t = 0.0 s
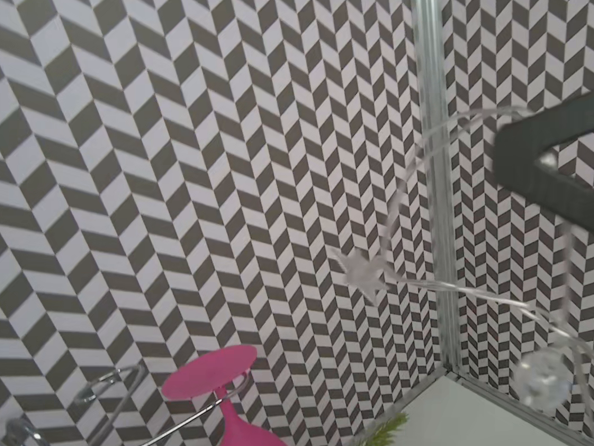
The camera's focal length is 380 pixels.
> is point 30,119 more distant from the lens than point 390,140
no
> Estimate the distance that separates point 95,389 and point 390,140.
473 mm
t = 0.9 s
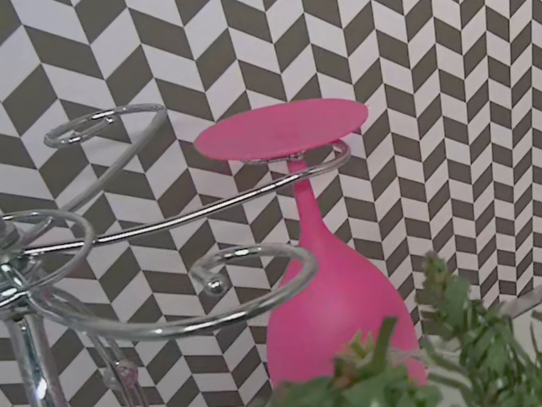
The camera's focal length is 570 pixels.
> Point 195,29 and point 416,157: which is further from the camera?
point 416,157
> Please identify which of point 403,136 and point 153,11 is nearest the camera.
point 153,11
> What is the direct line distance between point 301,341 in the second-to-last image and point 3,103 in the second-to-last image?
398 mm
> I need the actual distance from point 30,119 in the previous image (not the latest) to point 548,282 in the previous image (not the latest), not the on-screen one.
639 mm
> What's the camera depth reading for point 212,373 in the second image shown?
509 mm
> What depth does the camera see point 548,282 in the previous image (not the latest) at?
509 mm
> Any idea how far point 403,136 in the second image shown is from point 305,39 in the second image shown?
115 mm
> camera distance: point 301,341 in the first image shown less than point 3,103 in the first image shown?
no
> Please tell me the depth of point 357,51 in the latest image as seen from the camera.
428 mm
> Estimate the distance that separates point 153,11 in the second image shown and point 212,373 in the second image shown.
269 mm
